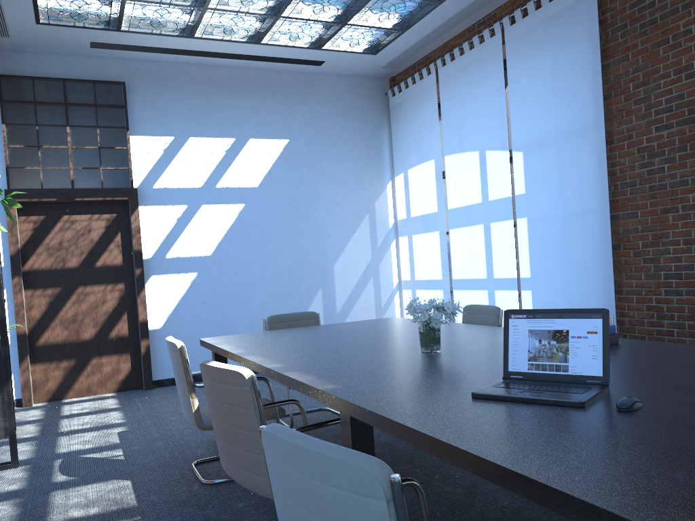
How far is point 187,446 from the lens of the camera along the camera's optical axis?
467cm

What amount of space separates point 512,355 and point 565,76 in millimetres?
4190

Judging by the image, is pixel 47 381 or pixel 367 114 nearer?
pixel 47 381

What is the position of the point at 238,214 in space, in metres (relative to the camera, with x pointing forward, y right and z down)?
(7.81, -1.41, -0.91)

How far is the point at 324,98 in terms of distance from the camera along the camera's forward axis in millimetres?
8302

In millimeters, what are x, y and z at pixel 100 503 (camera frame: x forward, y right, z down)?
(3594, -1474, 1306)

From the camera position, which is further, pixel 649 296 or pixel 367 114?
pixel 367 114

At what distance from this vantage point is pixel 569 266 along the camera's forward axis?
5710 mm

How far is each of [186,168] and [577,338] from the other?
6.31 meters

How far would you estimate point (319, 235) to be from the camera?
27.1 feet

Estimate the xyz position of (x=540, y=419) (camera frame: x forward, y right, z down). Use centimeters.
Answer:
(177, 57, 40)

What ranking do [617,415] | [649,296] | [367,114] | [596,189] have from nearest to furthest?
[617,415] → [649,296] → [596,189] → [367,114]

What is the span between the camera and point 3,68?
672cm

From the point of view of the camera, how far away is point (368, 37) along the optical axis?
23.5 feet

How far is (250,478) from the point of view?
8.36 ft

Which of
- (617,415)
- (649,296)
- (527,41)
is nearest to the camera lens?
(617,415)

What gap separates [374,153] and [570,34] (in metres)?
3.56

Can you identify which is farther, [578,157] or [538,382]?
[578,157]

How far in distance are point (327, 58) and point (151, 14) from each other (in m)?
2.35

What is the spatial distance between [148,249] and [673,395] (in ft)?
21.3

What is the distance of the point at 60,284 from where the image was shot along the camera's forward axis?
23.0ft

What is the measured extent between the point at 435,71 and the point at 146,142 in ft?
12.0

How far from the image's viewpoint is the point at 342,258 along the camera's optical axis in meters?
8.41
